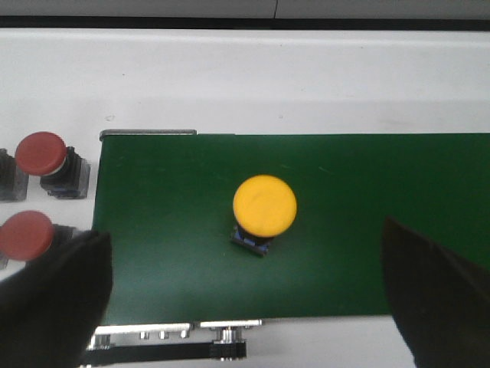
Q1. Suppose a half-photo thumbnail must exclude the red button seen at (27, 233). Which half, left or right, should it show?
(A) left (B) right
A1. B

Q2. From the camera's view, does the red button seen at (27, 233) add to the count of things on the gripper's left side?
(A) yes (B) no
A2. A

